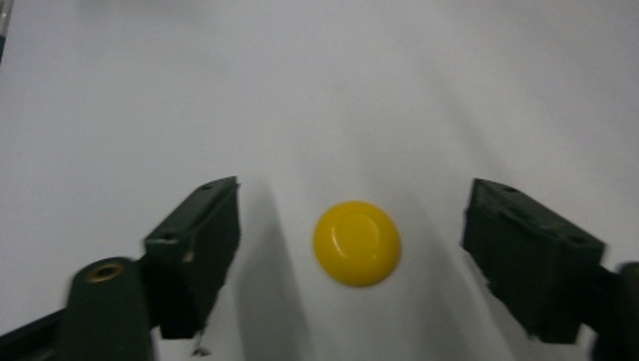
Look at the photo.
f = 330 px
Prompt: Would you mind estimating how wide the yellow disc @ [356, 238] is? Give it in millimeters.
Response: 29 mm

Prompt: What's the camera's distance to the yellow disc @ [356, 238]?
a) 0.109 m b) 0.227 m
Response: a

